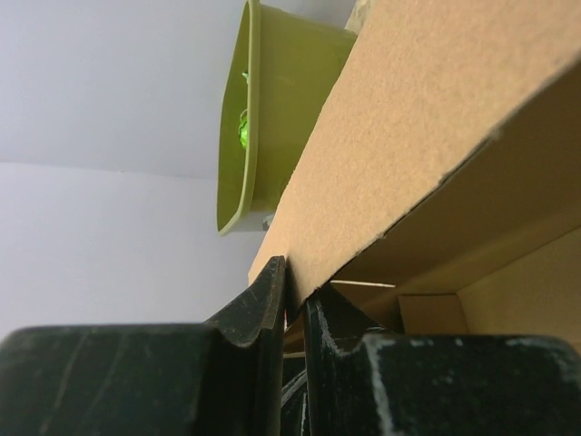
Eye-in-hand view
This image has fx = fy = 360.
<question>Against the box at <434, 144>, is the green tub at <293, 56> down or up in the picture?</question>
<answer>up</answer>
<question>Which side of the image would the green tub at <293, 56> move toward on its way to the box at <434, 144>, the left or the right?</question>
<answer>right</answer>
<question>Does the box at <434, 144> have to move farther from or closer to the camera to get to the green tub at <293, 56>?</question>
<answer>farther</answer>
